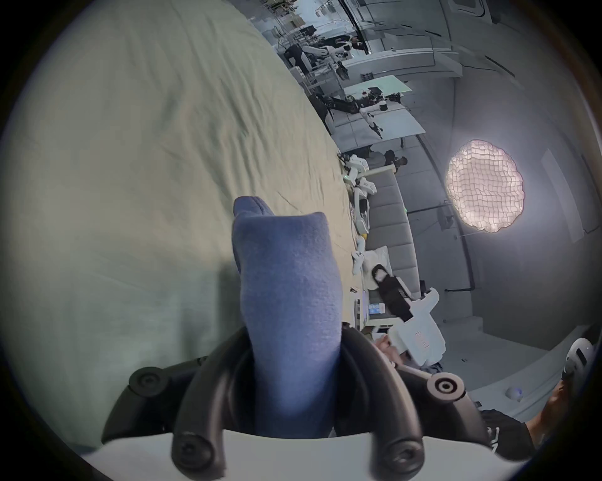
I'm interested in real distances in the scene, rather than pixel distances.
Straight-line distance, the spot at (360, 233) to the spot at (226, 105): 993mm.
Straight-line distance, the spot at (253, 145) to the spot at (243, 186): 96mm.
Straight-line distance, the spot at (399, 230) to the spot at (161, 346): 1322mm.
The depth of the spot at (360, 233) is 1067mm.
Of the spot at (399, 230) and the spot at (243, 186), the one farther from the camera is the spot at (399, 230).
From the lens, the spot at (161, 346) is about 106mm away.
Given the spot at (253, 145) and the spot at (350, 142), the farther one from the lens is the spot at (350, 142).
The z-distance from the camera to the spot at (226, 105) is 225mm.
